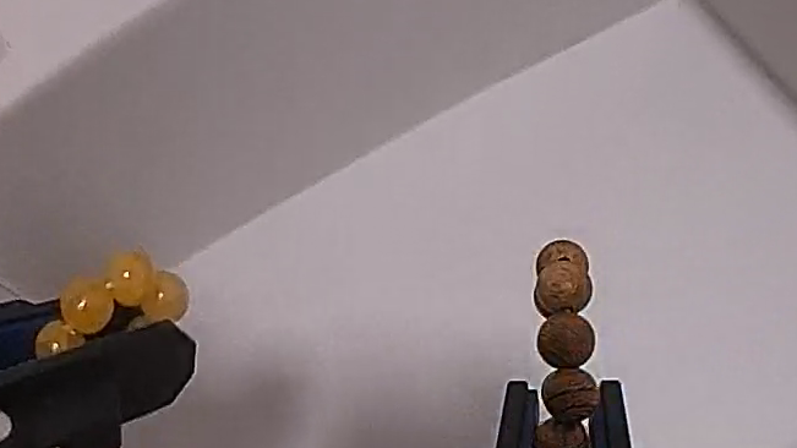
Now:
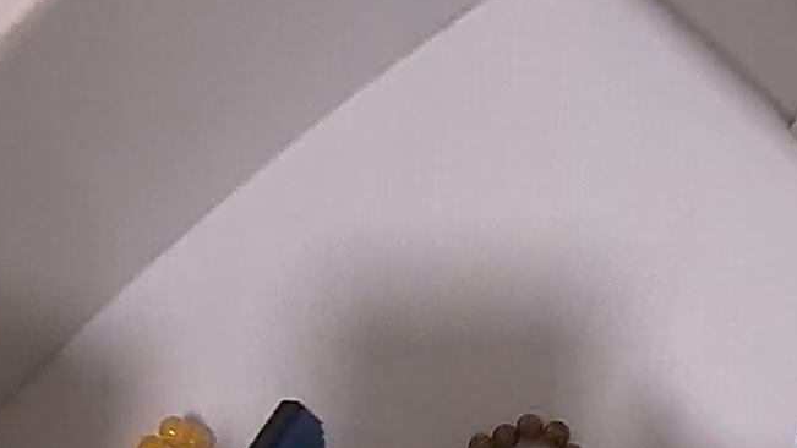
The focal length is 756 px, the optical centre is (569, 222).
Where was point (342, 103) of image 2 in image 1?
[473, 94]
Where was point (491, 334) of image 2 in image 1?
hidden
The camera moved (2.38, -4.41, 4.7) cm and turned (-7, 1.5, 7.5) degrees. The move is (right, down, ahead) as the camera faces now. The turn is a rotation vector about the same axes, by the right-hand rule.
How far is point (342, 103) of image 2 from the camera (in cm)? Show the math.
In image 1: (473, 94)
Lens distortion: too large to triangulate
Depth by eye ≈ 26.7 cm
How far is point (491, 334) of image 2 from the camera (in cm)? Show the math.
In image 1: hidden, so can't triangulate
Depth by eye ≈ 23.7 cm
